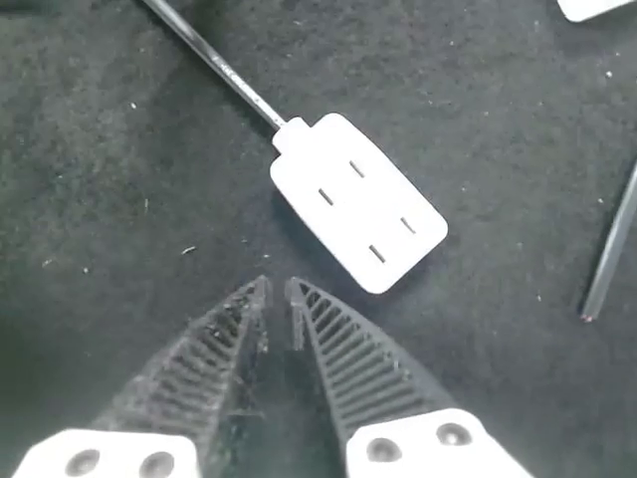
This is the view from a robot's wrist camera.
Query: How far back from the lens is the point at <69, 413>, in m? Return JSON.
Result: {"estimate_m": 0.142}
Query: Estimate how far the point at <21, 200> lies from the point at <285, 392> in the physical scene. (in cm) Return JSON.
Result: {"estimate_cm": 10.3}
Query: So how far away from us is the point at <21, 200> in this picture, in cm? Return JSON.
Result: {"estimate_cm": 14.4}
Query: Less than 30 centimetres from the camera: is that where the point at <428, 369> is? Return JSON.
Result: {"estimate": true}
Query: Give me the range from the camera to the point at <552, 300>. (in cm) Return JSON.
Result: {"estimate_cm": 14.6}
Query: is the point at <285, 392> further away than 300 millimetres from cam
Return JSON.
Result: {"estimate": false}
